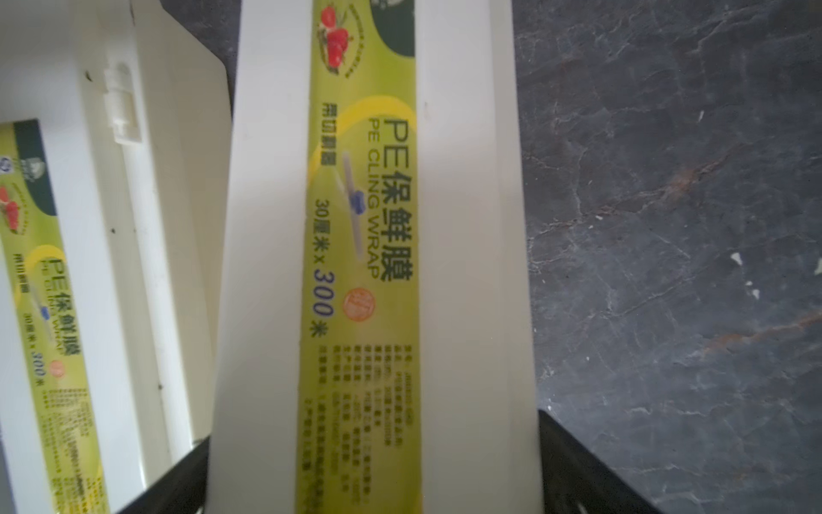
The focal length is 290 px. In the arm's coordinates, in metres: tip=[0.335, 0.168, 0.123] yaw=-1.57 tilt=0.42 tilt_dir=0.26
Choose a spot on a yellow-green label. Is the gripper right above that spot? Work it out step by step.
Yellow-green label: at (361, 446)
Going straight down, the gripper lands at: (402, 421)
Offset right in the picture ≈ -0.007 m
Offset up in the picture ≈ 0.011 m (measured in the arm's xy plane; from this camera angle, the point appears below the landing spot)
Picture right, in the arm's axes = (cos(yaw), sin(yaw)) = (cos(-1.57), sin(-1.57)) = (0.001, -1.000)
Picture up, in the arm's axes = (-sin(yaw), cos(yaw)) = (1.000, 0.001)
Move = offset right × picture right + offset up × picture up = -0.007 × (0.001, -1.000) + 0.011 × (1.000, 0.001) = (0.011, 0.007) m
Goal = tip + move = (0.335, 0.168) + (0.011, 0.007) = (0.346, 0.175) m
Length of the move = √(0.011² + 0.007²) = 0.013 m
Lined up (within 0.02 m)? 0.013 < 0.02, so yes
